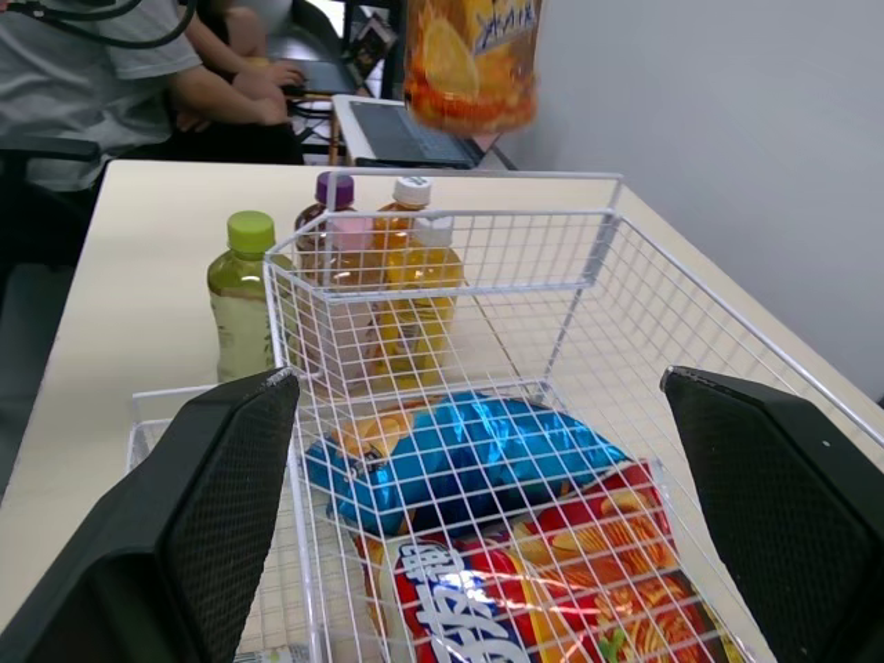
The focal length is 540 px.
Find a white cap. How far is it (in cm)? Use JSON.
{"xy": [412, 189], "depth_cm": 41.1}
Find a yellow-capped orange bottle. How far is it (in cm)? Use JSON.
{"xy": [471, 82], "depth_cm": 22.5}
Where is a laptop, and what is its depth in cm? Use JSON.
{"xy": [401, 141], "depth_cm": 116.0}
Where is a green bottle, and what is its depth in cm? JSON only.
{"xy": [238, 296], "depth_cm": 34.8}
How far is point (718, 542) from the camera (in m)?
0.08
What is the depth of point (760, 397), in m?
0.08
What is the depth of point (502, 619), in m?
0.24
